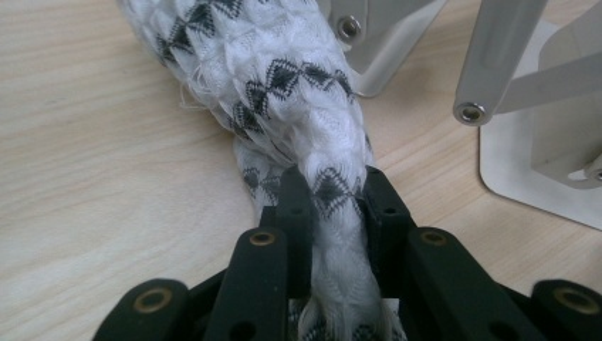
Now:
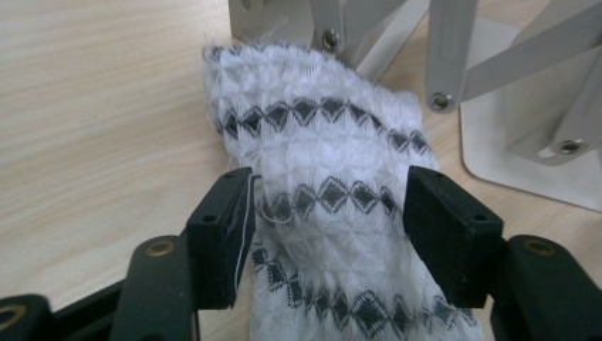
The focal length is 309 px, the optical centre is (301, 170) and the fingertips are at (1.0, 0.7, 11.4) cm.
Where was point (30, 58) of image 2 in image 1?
out of view
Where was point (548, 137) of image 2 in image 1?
[586, 161]
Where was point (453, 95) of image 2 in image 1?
[488, 107]
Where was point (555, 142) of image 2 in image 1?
[593, 168]
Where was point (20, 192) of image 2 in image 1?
out of view
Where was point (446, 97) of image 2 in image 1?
[478, 107]
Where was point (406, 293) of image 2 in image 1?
out of view
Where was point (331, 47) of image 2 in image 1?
[349, 36]
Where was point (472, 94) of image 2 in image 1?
[510, 107]
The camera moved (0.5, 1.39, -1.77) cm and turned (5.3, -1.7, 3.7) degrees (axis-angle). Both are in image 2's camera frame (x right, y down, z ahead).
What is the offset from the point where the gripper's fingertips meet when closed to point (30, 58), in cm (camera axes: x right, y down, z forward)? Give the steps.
Match in image 1: out of view, so can't triangulate
Depth by eye ≈ 15.1 cm
Right of the camera ≈ -13.4 cm
Down from the camera ≈ -5.5 cm
From the fingertips = (right, down, depth) - fingertips = (-13.4, -5.5, 15.1) - (1.0, 0.7, 11.4) = (-14.4, -6.2, 3.7) cm
Between the fingers? no
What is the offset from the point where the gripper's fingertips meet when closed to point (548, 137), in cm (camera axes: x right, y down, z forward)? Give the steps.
Match in image 1: (586, 161)
Lens distortion: small
Corrected for the turn = (586, 161) rotated by (-5.3, 1.7, -3.7) degrees = (603, 171)
Parallax in x = 603 - 548 = 55 px
Pixels from centre = 603 - 301 = 302 px
Depth = (focal length · move right - pixels from centre · move ahead) / parallax = (309 · 0.5 - 302 · (-1.77)) / 55 = (154.5 - (-534.54)) / 55 = 689.04 / 55 = 12.5 cm
Right of the camera = (x - centre x) · depth / focal length = (548 - 301) · 12.5 / 309 = 10.0 cm
Down from the camera = (y - centre y) · depth / focal length = (137 - 170) · 12.5 / 309 = -1.3 cm
From the fingertips = (right, down, depth) - fingertips = (10.0, -1.3, 12.5) - (1.0, 0.7, 11.4) = (9.0, -2.0, 1.1) cm
Between the fingers? no
